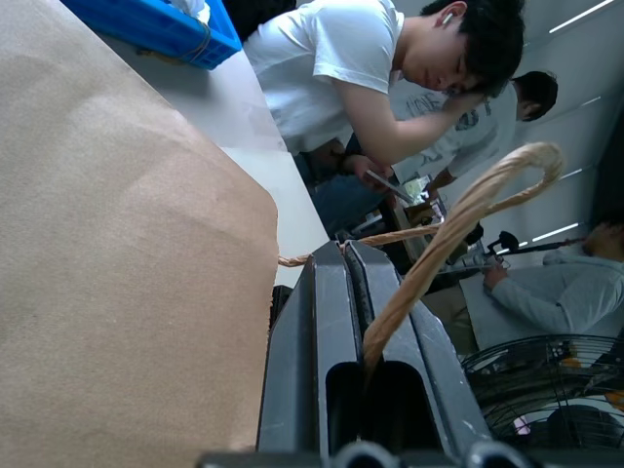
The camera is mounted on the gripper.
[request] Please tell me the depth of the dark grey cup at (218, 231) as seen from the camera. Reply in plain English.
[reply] No dark grey cup in view, so I can't say.
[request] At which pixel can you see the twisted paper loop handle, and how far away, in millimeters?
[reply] (457, 229), 62 millimeters
